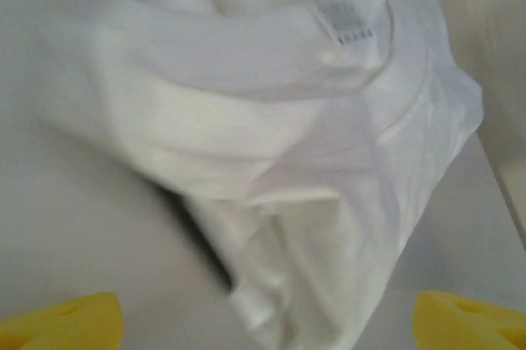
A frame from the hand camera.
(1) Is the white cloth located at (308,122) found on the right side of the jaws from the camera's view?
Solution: yes
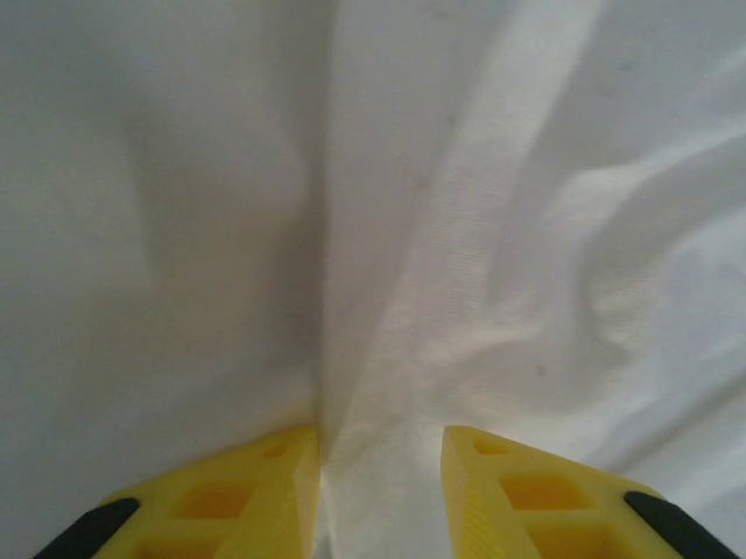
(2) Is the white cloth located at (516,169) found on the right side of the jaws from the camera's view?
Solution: yes
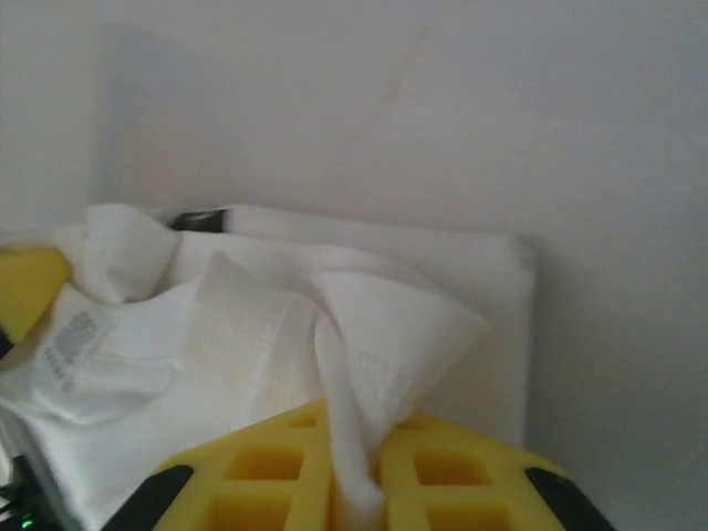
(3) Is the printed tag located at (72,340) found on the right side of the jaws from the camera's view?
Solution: no
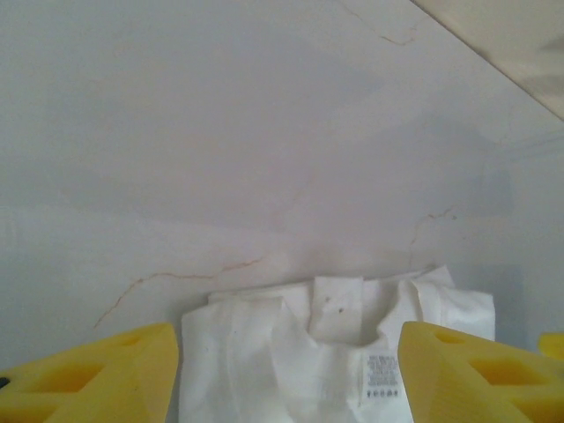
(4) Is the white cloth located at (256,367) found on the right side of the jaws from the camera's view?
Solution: no
